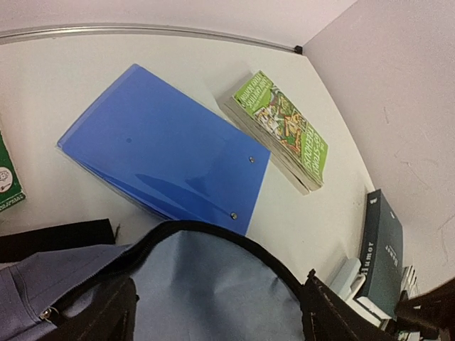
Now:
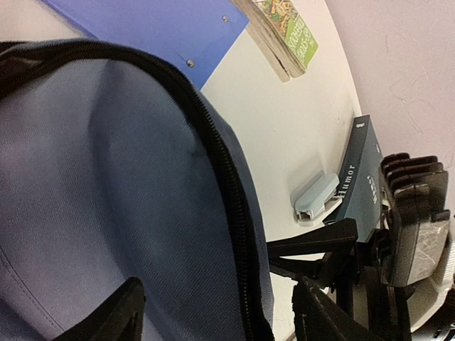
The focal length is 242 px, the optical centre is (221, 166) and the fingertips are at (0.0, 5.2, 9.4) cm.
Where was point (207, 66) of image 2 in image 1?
[247, 211]
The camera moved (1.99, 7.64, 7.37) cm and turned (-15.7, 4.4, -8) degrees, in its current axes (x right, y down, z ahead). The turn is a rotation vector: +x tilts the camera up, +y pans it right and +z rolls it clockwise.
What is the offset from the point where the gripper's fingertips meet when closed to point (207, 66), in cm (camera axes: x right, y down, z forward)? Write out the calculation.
Match in image 1: (247, 211)
Lens distortion: too large to triangulate
Depth by eye ≈ 22.5 cm
Right of the camera ≈ -1.3 cm
Down from the camera ≈ -9.8 cm
From the fingertips = (right, down, depth) − fingertips = (-1.3, -9.8, 22.5) − (0.0, 5.2, 9.4) = (-1.3, -15.0, 13.1) cm
Between the fingers? no
